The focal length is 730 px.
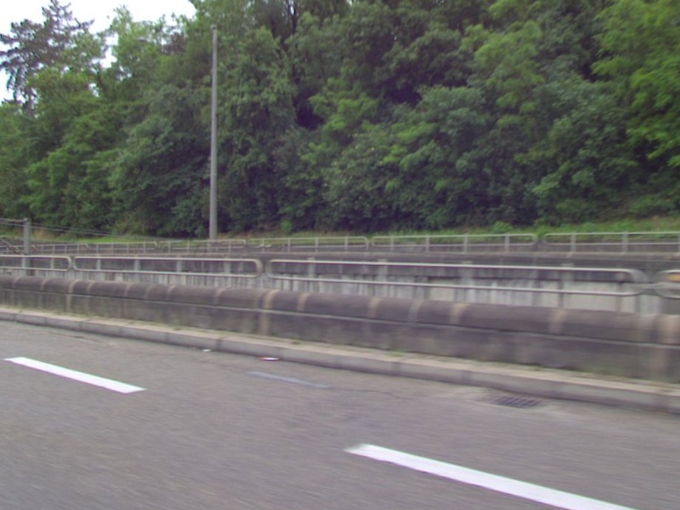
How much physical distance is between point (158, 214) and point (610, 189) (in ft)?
92.0

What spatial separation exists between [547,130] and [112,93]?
4497cm

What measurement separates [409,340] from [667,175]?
20.2 meters

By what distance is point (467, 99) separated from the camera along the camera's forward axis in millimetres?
28787

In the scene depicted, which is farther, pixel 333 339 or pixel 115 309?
pixel 115 309

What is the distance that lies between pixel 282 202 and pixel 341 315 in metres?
28.3

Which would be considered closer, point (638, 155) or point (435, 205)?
point (638, 155)

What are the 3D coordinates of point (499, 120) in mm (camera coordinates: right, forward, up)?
(6070, 27786, 4969)

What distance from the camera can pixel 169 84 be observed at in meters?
51.1

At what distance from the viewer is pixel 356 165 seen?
32.6m

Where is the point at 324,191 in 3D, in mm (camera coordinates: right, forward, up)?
(-781, 35751, 3068)

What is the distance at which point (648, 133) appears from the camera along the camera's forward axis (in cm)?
2438

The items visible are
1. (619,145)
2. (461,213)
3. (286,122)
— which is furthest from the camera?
(286,122)

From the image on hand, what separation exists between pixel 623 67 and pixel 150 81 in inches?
1461

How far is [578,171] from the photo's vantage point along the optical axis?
25607mm

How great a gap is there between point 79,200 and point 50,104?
893 cm

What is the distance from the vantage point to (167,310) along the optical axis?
11.5 m

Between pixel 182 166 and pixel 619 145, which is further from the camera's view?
pixel 182 166

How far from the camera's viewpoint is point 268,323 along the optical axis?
395 inches

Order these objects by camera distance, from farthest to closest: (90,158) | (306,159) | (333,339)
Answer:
(90,158) → (306,159) → (333,339)

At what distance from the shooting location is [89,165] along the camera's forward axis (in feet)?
164

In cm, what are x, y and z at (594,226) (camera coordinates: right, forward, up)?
(895, 2589, 100)

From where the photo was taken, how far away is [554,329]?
7.50 meters
